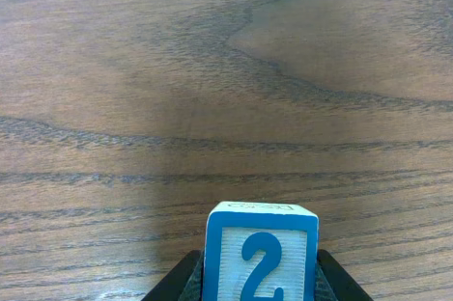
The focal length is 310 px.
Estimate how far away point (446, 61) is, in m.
0.124
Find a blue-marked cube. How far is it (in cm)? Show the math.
Position in the image: (260, 255)
Opposite edges: (205, 260), (314, 266)
Span in the image = √((314 - 205)² + (266 - 260)²) = 109 px
True span ≈ 2.9 cm
Distance from the camera = focal length × true span / span in the image = 310 × 2.9 / 109 = 8.2 cm
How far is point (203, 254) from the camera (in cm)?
8.9
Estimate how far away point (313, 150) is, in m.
0.118
